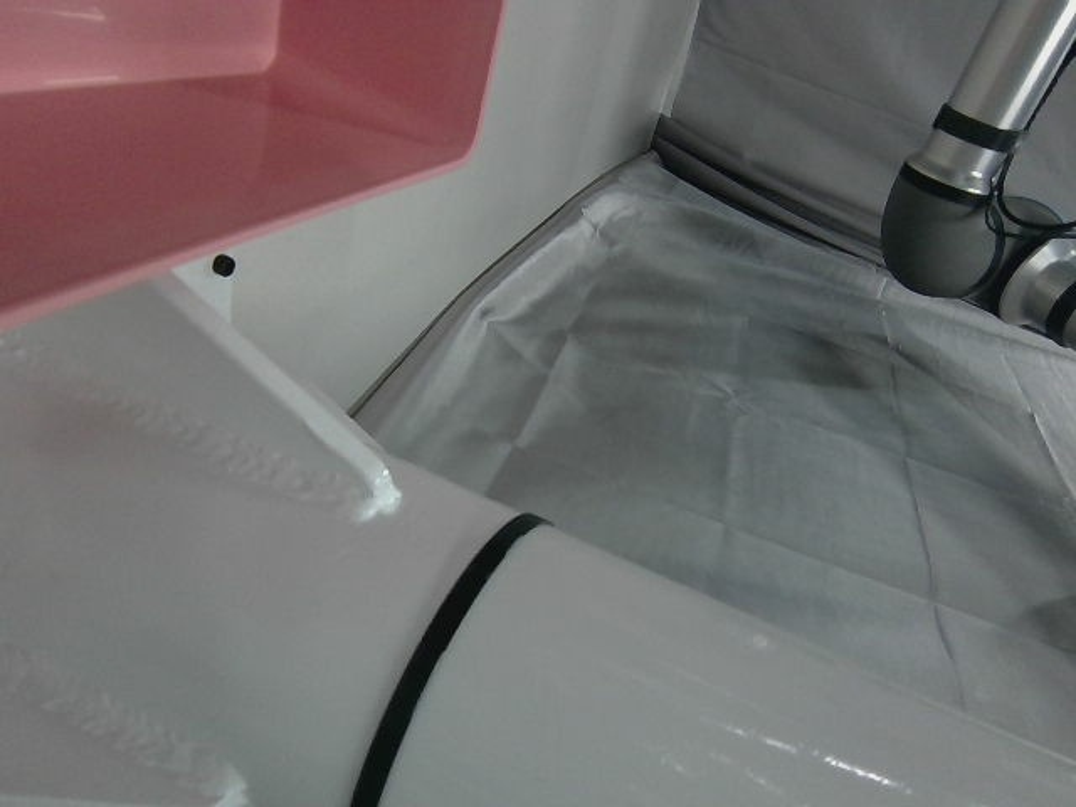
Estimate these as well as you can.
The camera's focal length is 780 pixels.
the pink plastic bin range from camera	26.2 cm
